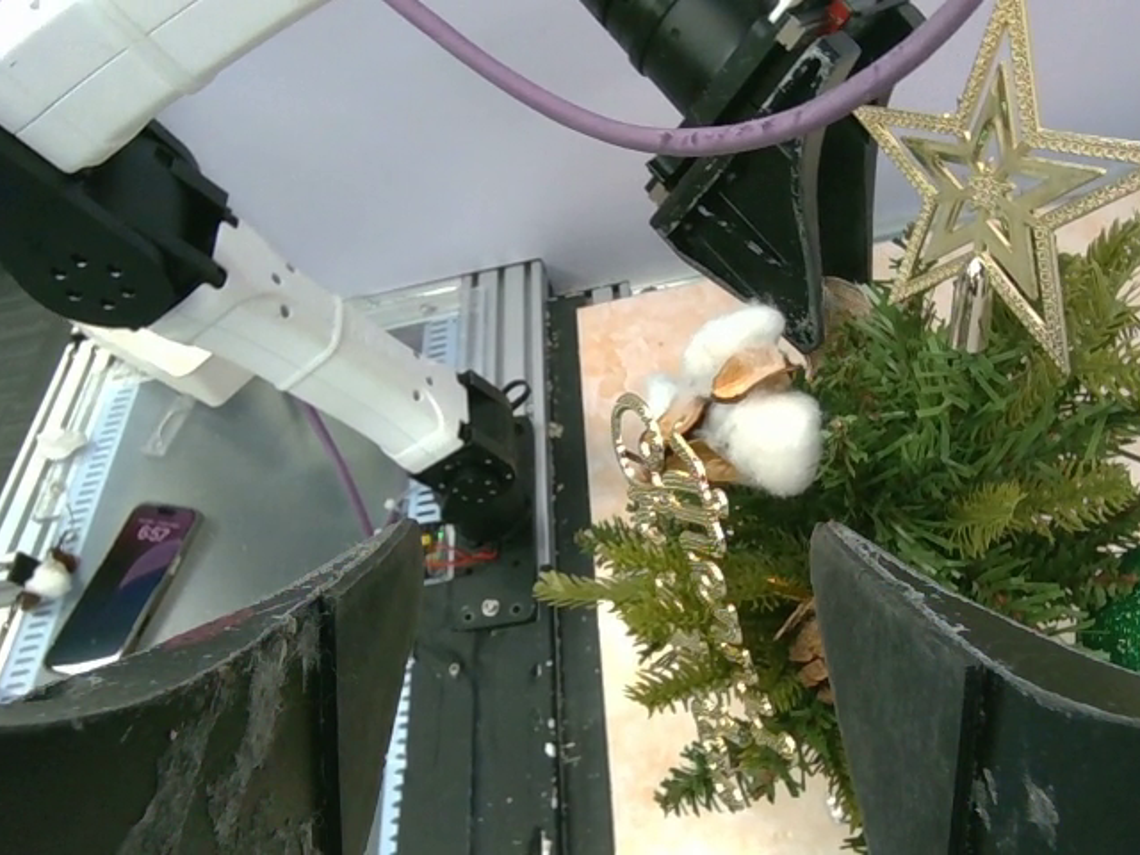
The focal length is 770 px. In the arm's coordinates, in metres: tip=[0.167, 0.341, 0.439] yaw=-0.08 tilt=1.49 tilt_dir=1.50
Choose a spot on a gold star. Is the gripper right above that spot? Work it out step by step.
Gold star: at (989, 221)
Going straight down, the gripper lands at: (676, 687)
Error right in the image ≈ 0.093 m
Error up in the image ≈ 0.084 m
Image right, in the arm's axes = (cos(yaw), sin(yaw)) = (cos(-0.08), sin(-0.08)) = (0.997, -0.080)
Image up, in the arm's axes = (-sin(yaw), cos(yaw)) = (0.080, 0.997)
Move = error right * image right + error up * image up = 0.093 * (0.997, -0.080) + 0.084 * (0.080, 0.997) = (0.099, 0.076) m
Goal = tip + move = (0.167, 0.341) + (0.099, 0.076) = (0.266, 0.417) m
Length of the move = sqrt(0.099^2 + 0.076^2) = 0.125 m
Lined up (within 0.02 m)? 0.125 >= 0.02, so no
